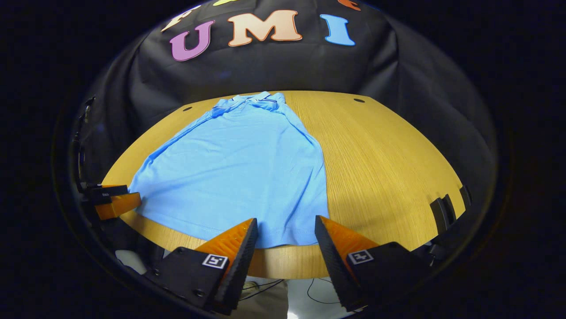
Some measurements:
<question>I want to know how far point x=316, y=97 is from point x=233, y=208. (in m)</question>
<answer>Somewhere around 0.562 metres.</answer>
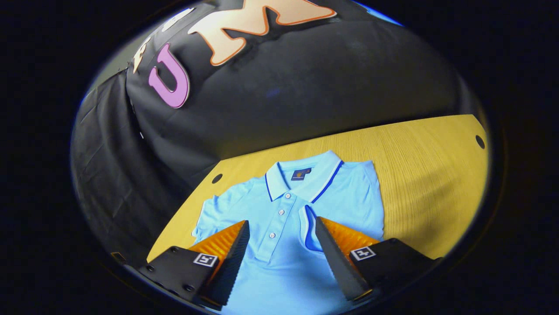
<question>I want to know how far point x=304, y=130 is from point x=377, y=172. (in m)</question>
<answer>Somewhere around 0.223 metres.</answer>
